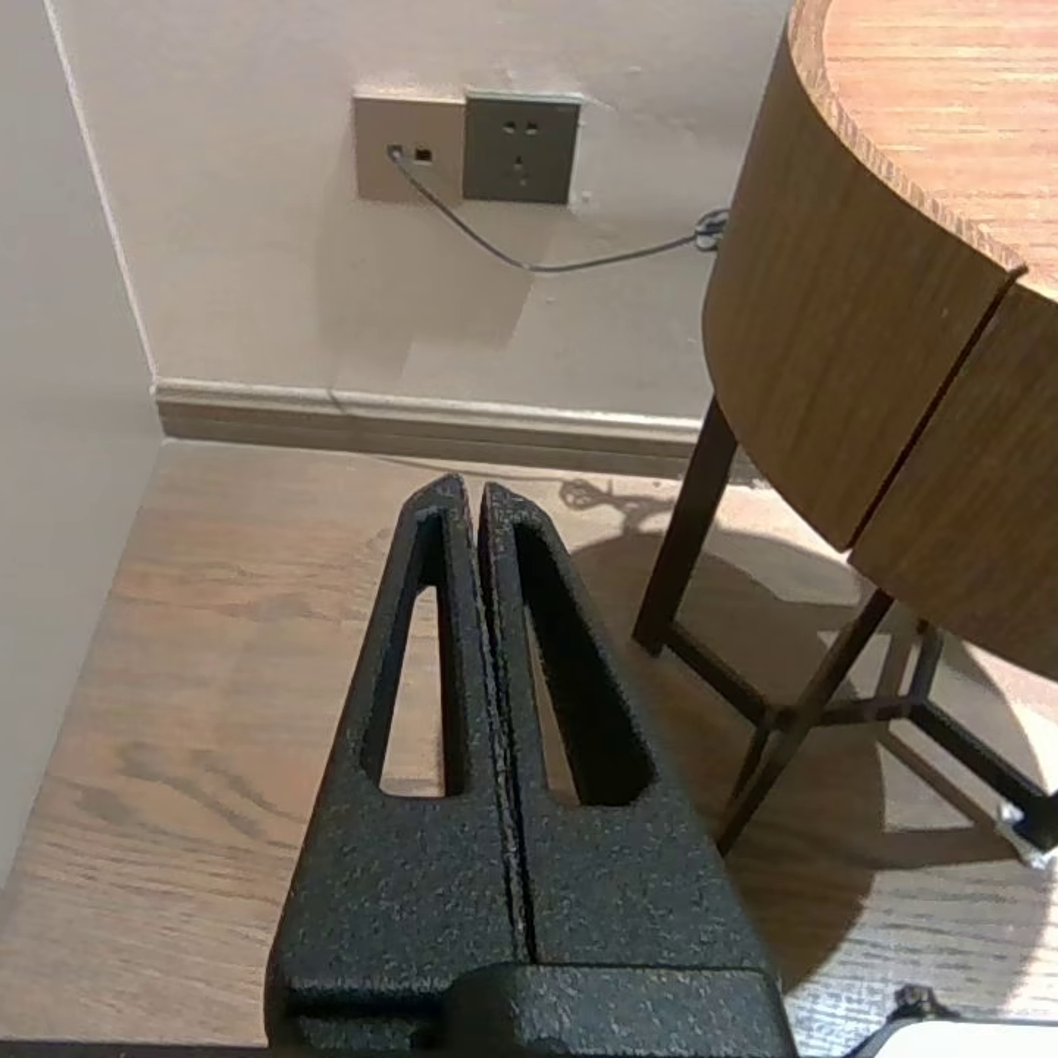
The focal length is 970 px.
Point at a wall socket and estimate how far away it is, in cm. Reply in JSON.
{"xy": [520, 127], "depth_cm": 78.3}
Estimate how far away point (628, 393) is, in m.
1.003
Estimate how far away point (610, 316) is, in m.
0.927
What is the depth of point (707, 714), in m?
0.914
